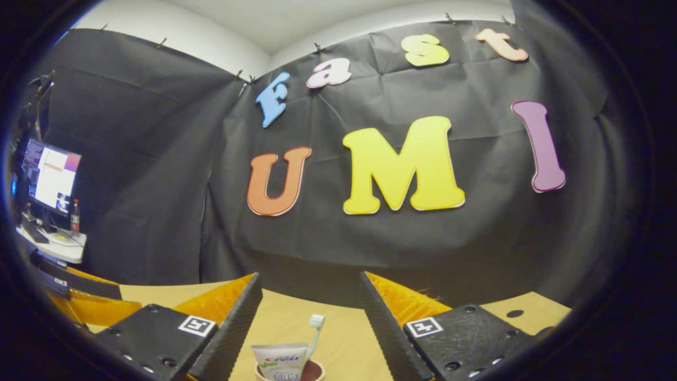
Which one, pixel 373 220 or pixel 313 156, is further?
pixel 313 156

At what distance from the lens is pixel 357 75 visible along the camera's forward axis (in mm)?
815

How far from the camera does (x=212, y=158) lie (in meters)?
1.080

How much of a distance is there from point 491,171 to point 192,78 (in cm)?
166.3

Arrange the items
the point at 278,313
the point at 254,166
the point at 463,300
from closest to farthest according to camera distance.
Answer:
1. the point at 463,300
2. the point at 278,313
3. the point at 254,166

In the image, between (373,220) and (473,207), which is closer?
(473,207)

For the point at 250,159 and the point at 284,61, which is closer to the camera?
the point at 250,159

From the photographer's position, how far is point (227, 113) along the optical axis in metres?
1.203

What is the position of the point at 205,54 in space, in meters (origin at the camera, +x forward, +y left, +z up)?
(1.143, 1.107, 1.344)

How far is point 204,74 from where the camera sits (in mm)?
1011

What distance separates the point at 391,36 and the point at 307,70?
54.0 centimetres

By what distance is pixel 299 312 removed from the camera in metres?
0.515

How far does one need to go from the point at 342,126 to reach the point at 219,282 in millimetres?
967

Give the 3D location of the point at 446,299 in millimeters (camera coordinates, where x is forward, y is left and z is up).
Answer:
(436, -306, -336)

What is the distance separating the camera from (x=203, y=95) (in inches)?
40.86

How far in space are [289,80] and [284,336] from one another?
1.334 m

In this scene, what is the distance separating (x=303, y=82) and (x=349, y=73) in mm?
287

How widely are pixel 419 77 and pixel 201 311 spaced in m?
0.923

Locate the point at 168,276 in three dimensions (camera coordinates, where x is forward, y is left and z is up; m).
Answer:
(0.660, 0.788, -0.485)

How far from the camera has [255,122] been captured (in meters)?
1.070

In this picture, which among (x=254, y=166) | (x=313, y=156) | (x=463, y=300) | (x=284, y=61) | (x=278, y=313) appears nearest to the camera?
(x=463, y=300)

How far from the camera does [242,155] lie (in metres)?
1.024

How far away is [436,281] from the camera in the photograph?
46.4 cm
